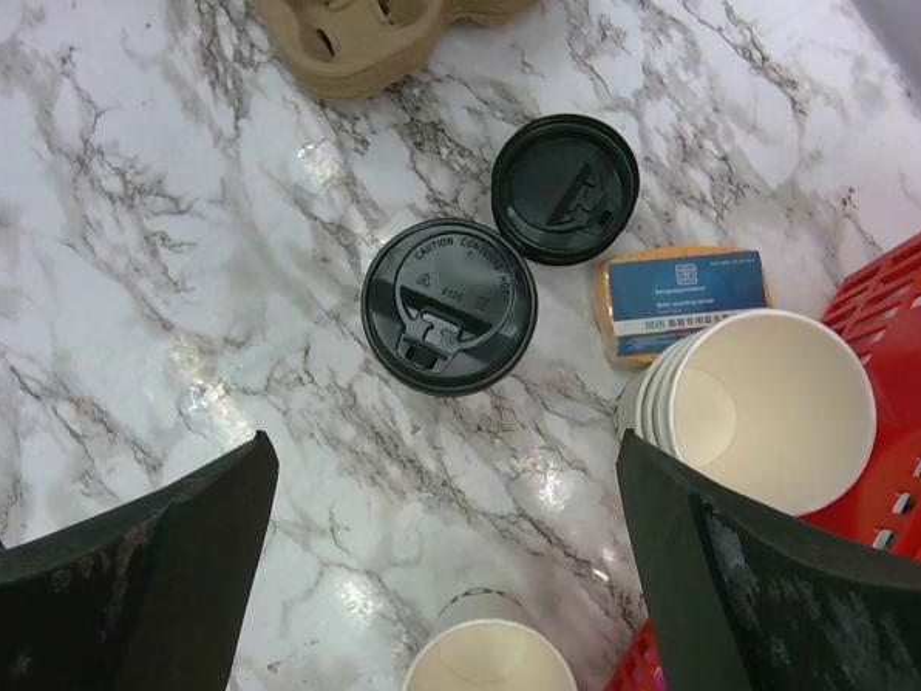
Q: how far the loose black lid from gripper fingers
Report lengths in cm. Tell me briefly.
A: The fingertips are 28.8 centimetres from the loose black lid.
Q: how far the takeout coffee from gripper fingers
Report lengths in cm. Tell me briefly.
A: The fingertips are 16.1 centimetres from the takeout coffee.
